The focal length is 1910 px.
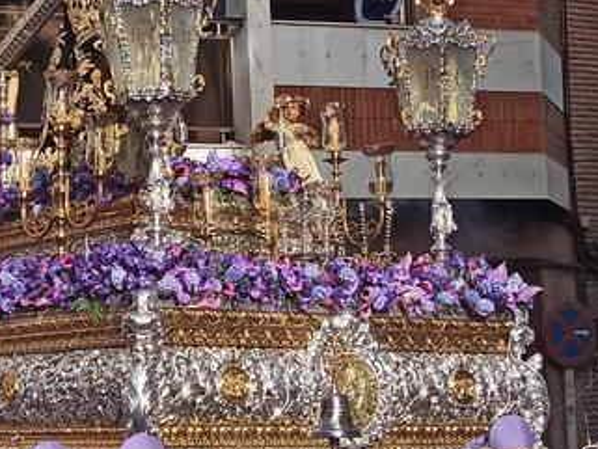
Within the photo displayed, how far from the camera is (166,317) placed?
9099 mm

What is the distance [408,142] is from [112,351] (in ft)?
26.3

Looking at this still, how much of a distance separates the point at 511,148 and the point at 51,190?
7136mm

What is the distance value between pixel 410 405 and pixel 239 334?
120 centimetres

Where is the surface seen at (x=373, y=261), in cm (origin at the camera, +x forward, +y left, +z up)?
(1070, -41, -21)

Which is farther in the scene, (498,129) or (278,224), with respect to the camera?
(498,129)

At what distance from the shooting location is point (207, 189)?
10.3 meters

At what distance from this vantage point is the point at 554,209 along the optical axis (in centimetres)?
1825

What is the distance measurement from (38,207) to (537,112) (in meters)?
7.42

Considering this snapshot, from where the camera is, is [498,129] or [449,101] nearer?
[449,101]

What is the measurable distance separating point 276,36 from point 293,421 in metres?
7.19

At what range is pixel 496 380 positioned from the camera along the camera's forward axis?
35.0 ft

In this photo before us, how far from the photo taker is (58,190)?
1071 cm

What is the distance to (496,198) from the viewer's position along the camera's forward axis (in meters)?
17.1

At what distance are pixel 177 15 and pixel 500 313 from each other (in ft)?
8.99

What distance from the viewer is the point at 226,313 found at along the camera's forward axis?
9.32m

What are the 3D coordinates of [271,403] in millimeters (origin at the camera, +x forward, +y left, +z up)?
(9419, 140, -880)

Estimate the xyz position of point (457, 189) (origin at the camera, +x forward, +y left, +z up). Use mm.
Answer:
(16923, -1366, 305)

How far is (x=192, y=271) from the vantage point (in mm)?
9213

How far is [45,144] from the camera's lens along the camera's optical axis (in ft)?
37.4
